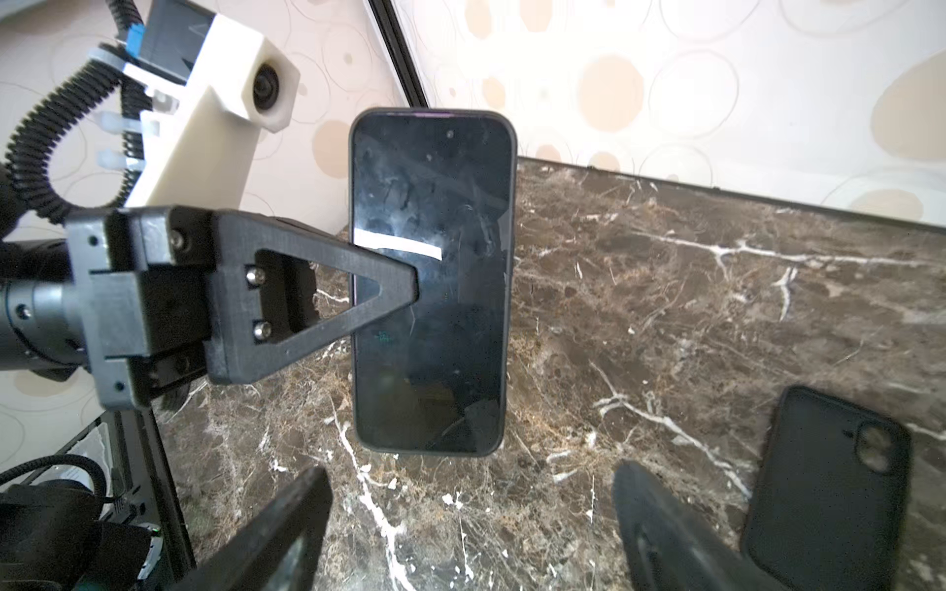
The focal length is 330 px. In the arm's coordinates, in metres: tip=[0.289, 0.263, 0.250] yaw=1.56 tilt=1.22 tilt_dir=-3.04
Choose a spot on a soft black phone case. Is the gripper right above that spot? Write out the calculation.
Soft black phone case: pixel (826, 508)
Going straight down, the gripper lands at: (555, 565)
Offset right in the image: about 0.200 m
Offset up in the image: about 0.025 m
Image right, in the arm's axes = (cos(yaw), sin(yaw)) = (cos(1.56), sin(1.56)) = (0.011, 1.000)
Image up, in the arm's axes = (-sin(yaw), cos(yaw)) = (-1.000, 0.011)
Move = offset right * image right + offset up * image up = 0.200 * (0.011, 1.000) + 0.025 * (-1.000, 0.011) = (-0.023, 0.200) m
Target = tip + move = (0.289, 0.263) + (-0.023, 0.200) = (0.266, 0.463) m
Distance to move = sqrt((-0.023)^2 + 0.200^2) = 0.201 m
Lined up (within 0.02 m)? 0.201 >= 0.02, so no
